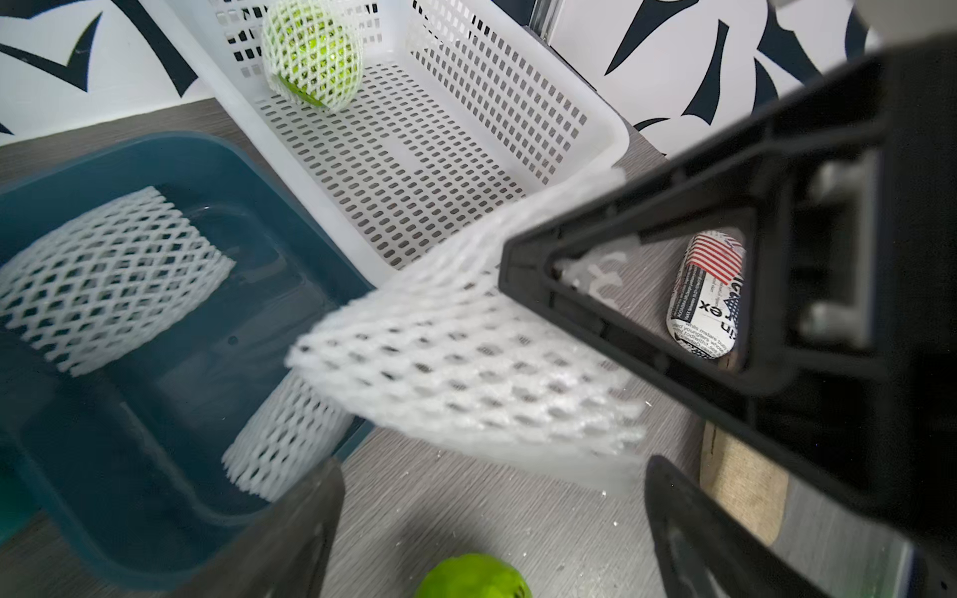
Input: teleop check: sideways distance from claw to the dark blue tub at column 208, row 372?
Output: 0.191 meters to the left
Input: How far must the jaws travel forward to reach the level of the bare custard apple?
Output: 0.032 meters
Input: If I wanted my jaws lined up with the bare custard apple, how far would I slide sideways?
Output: 0.007 meters to the left
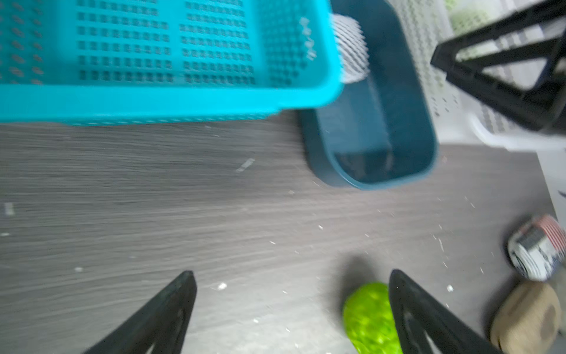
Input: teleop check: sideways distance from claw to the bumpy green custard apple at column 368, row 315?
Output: 0.077 meters to the right
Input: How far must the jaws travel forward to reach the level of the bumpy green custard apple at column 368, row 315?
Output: 0.047 meters
